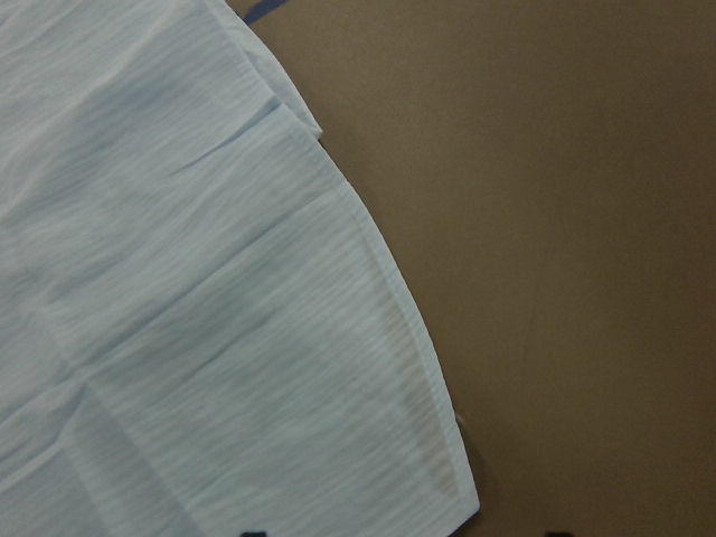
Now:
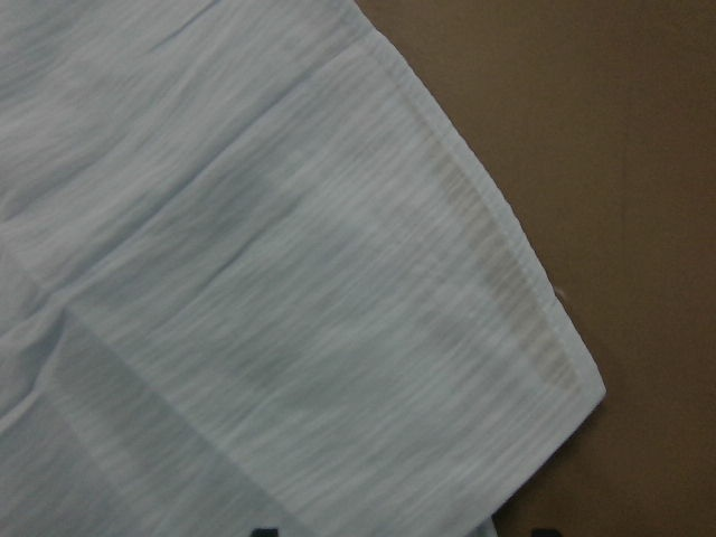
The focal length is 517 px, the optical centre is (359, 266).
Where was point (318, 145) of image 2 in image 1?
[290, 272]
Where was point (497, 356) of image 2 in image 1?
[403, 464]
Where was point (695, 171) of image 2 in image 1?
[581, 332]
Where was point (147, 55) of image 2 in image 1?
[168, 178]
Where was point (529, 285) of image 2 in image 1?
[436, 410]
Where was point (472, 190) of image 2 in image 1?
[404, 325]
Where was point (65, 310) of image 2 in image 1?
[85, 384]
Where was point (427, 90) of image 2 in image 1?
[381, 235]
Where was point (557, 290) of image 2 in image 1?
[458, 417]
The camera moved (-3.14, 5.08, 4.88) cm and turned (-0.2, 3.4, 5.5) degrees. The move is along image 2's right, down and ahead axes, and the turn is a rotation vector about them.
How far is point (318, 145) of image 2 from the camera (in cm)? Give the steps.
In image 1: (290, 272)
Lens distortion: small
Corrected for the turn = (290, 272) rotated by (0.2, -3.4, -5.5) degrees = (259, 278)
Disparity in y = 278 - 145 = 133 px
Pixels from centre = 278 - 266 = 12 px
Depth = (focal length × move down - pixels from centre × move ahead) / disparity = (517 × 5.08 - 12 × 4.88) / 133 = (2626.36 - 58.56) / 133 = 2567.8 / 133 = 19.3 cm
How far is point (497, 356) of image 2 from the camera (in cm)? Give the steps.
In image 1: (403, 464)
Lens distortion: small
Corrected for the turn = (403, 464) rotated by (0.2, -3.4, -5.5) degrees = (391, 457)
Disparity in x = 391 - 497 = -106 px
Pixels from centre = 391 - 359 = 32 px
Depth = (focal length × move right - pixels from centre × move ahead) / disparity = (517 × (-3.14) - 32 × 4.88) / (-106) = (-1623.38 - 156.16) / (-106) = -1779.54 / (-106) = 16.8 cm
